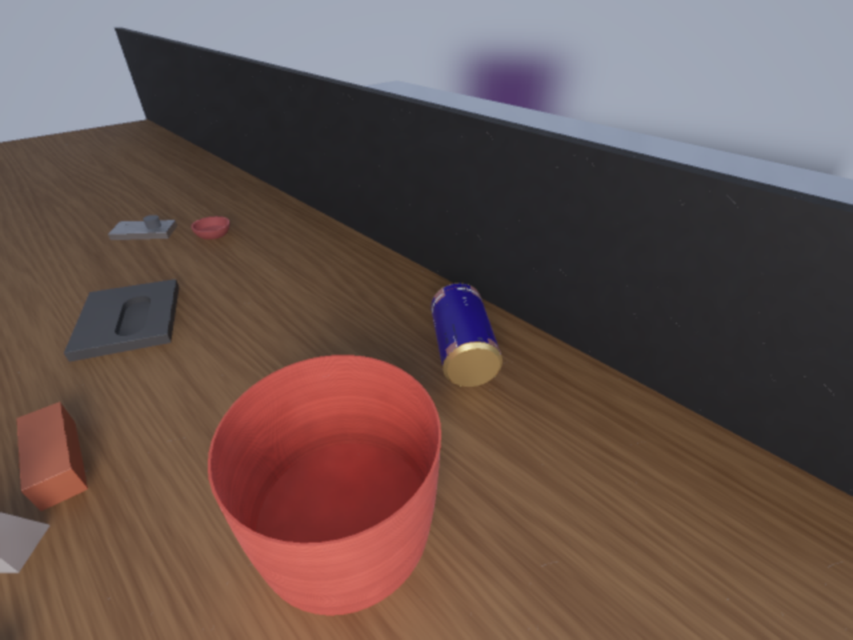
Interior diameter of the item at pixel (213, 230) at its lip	56 millimeters
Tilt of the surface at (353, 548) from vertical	0°
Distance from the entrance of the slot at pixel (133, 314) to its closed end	9 millimeters
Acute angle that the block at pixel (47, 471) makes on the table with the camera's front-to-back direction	39°
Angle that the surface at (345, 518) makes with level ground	0°
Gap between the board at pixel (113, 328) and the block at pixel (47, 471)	105 millimeters
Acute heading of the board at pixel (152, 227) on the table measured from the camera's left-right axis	6°
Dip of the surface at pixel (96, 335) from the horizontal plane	0°
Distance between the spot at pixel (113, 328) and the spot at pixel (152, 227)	288 millimeters
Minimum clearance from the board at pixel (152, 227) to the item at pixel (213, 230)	41 millimeters
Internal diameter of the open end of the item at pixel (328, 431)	152 millimeters
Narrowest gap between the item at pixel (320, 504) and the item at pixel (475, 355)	99 millimeters
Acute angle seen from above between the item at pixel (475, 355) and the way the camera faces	7°
